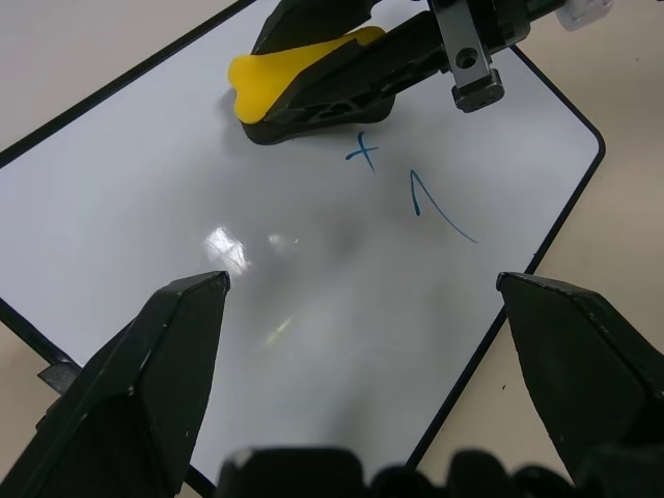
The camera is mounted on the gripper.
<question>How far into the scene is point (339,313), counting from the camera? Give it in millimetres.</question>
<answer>174 millimetres</answer>
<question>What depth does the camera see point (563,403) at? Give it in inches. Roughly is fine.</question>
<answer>3 inches</answer>
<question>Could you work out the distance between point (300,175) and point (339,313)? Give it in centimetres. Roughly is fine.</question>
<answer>7 centimetres</answer>
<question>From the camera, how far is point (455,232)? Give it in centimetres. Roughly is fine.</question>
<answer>20 centimetres</answer>
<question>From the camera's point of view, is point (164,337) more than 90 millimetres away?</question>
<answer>nope</answer>
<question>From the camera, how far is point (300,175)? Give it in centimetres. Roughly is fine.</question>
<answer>19 centimetres</answer>
